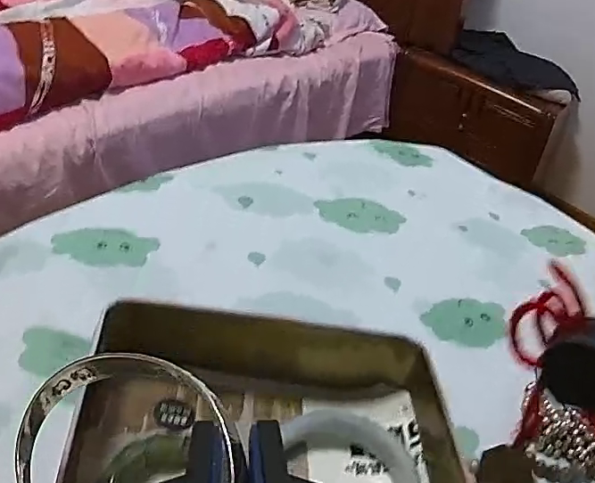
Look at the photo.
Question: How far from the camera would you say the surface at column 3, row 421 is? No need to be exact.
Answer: That's 20 cm.

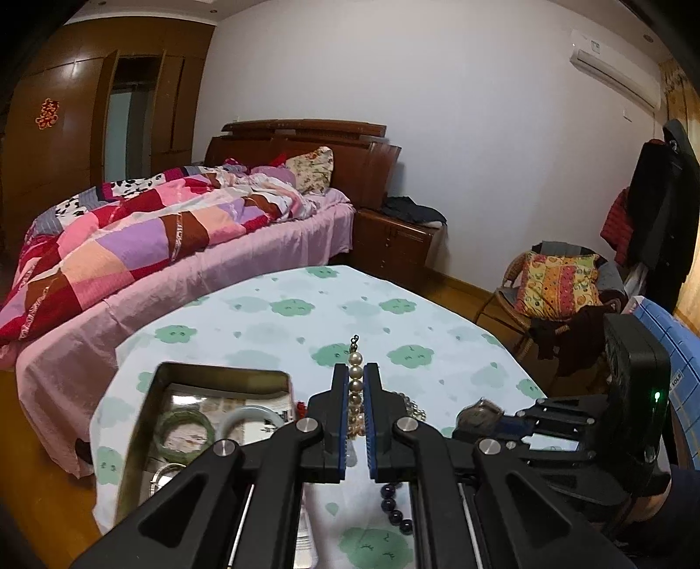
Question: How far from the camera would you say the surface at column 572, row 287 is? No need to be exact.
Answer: That's 86 cm.

